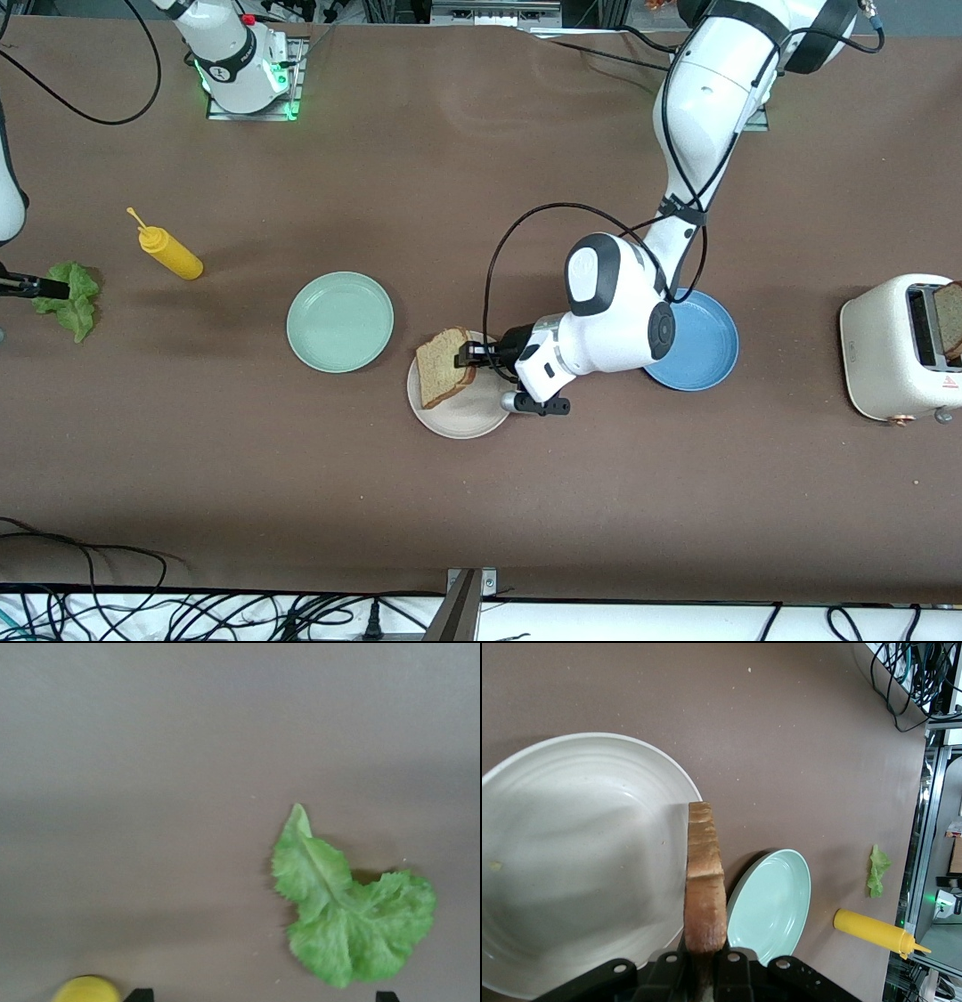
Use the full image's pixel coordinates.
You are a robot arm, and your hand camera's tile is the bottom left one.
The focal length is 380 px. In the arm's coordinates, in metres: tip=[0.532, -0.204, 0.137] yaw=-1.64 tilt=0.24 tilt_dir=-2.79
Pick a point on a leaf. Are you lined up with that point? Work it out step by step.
Leaf: at (354, 913)
Spot straight below the gripper: (259, 881)
Offset right in the picture ≈ 0.074 m
Offset up in the picture ≈ -0.026 m
Picture right, in the arm's axes = (cos(yaw), sin(yaw)) = (cos(-1.64), sin(-1.64)) = (-0.069, -0.998)
Picture up, in the arm's axes = (-sin(yaw), cos(yaw)) = (0.998, -0.069)
Move = offset right × picture right + offset up × picture up = 0.074 × (-0.069, -0.998) + (-0.026) × (0.998, -0.069) = (-0.031, -0.072) m
Target = tip + move = (0.532, -0.204) + (-0.031, -0.072) = (0.501, -0.276) m
Length of the move = √((-0.031)² + (-0.072)²) = 0.078 m
Lined up (within 0.02 m)? 0.078 ≥ 0.02, so no
